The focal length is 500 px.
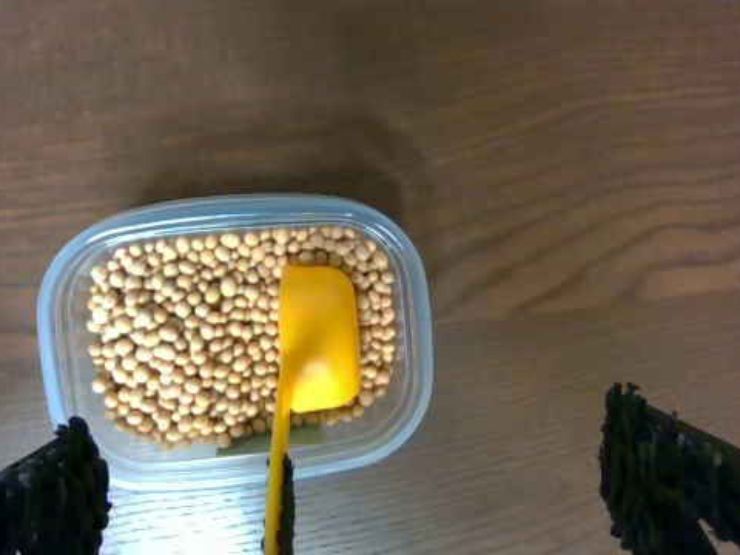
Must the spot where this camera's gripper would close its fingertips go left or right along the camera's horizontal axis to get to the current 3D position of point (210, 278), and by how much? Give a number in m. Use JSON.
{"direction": "left", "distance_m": 0.064}

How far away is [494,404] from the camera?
310 millimetres

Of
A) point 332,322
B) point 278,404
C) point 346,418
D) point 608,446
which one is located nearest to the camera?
point 608,446

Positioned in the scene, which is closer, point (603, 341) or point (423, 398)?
point (423, 398)

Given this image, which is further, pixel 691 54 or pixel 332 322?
pixel 691 54

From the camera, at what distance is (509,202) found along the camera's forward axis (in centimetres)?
30.2

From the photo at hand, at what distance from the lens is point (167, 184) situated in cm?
26.5

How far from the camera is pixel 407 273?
223 millimetres

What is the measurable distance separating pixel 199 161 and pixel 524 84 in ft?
0.631

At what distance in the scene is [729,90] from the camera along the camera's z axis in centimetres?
32.2

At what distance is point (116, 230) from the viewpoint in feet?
0.647

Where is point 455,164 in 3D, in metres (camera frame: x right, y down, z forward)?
(0.049, -0.066, 0.293)

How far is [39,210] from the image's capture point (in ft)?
0.834

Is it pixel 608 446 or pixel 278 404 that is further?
pixel 278 404

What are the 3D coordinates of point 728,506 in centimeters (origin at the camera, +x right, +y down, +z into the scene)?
(4.7, 3.0, 6.8)

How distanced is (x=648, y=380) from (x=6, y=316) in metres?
0.381

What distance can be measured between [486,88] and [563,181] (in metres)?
0.072

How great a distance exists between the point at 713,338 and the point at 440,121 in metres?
0.225

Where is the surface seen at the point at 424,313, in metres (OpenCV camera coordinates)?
(0.024, 0.016, 0.224)

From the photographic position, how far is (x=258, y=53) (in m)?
0.268

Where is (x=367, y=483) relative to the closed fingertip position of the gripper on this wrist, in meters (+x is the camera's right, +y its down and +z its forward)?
(0.005, 0.089, 0.205)

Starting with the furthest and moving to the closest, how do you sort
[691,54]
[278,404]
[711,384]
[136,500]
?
[711,384], [691,54], [136,500], [278,404]

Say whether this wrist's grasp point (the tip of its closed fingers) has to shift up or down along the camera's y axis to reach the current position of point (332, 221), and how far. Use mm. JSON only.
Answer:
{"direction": "up", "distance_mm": 59}

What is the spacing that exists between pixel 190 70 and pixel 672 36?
0.286 m

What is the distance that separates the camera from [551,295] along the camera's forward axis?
1.021 ft

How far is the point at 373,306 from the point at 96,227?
0.123m

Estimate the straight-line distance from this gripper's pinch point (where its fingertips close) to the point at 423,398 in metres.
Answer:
0.133
